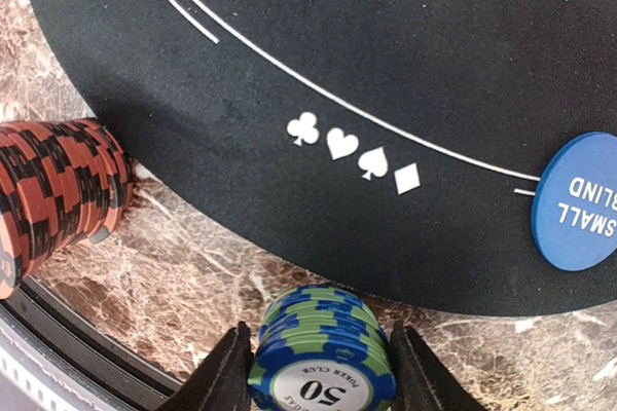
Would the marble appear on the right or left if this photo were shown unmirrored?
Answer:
left
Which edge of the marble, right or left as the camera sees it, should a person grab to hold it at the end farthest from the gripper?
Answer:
left
